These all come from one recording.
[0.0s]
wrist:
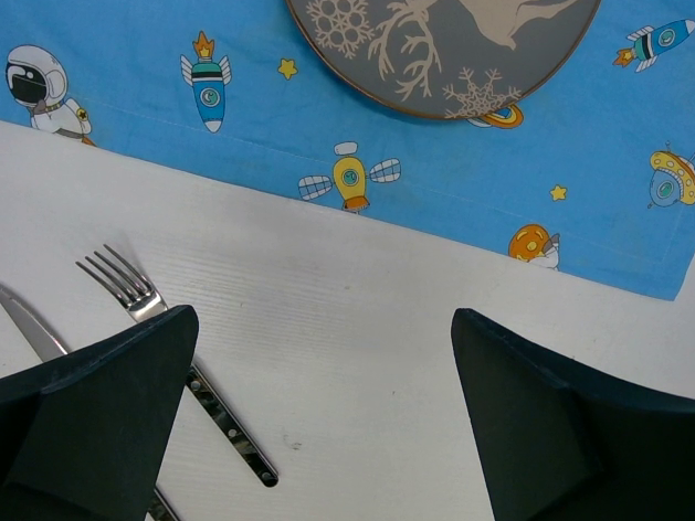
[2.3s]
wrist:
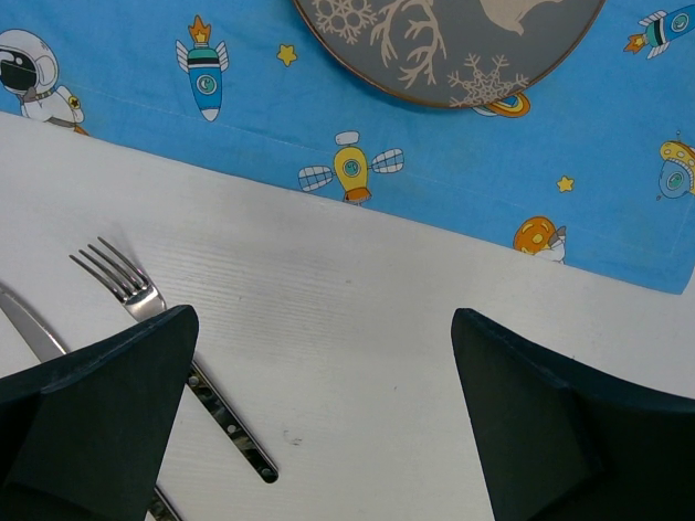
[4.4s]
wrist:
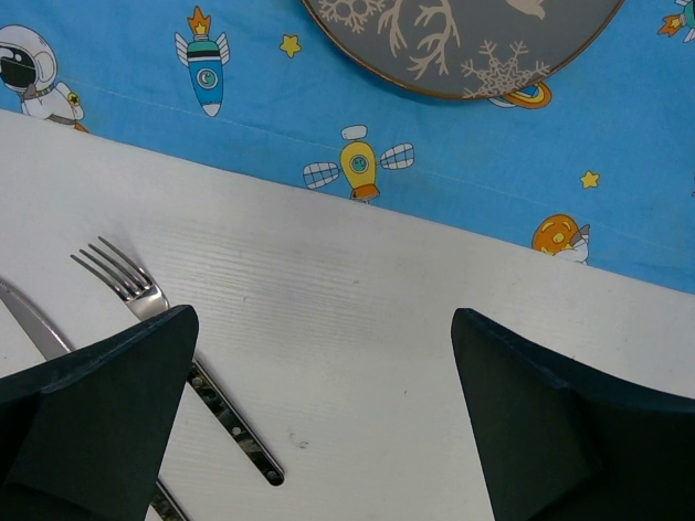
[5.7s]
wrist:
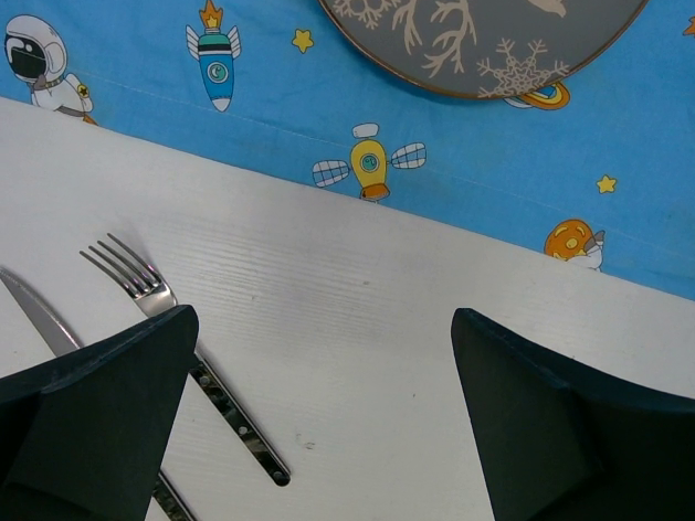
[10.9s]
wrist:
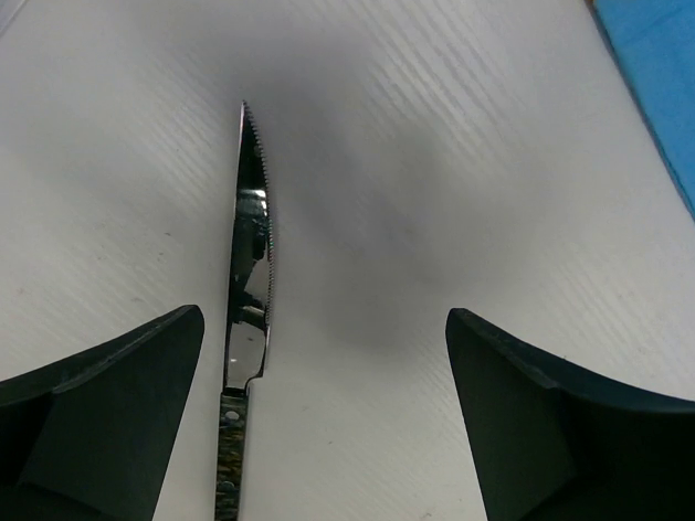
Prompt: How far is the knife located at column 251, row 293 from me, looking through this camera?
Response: From the viewpoint of this photo, the knife located at column 251, row 293 is 17.0 cm away.

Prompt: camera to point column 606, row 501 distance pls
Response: In camera coordinates, point column 606, row 501 has a depth of 6.5 cm.

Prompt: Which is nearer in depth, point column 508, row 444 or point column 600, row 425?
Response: In the depth comparison of point column 508, row 444 and point column 600, row 425, the closer one is point column 600, row 425.

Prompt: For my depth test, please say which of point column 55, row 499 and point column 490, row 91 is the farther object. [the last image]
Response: Between point column 55, row 499 and point column 490, row 91, the more distant from the lens is point column 490, row 91.

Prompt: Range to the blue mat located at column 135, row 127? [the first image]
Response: The blue mat located at column 135, row 127 lies at roughly 26.5 cm from the camera.

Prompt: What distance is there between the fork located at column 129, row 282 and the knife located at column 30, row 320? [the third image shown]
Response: The actual distance between the fork located at column 129, row 282 and the knife located at column 30, row 320 is close to 7.0 cm.

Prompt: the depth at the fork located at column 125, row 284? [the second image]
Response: Seen from the camera, the fork located at column 125, row 284 lies at a depth of 27.6 cm.

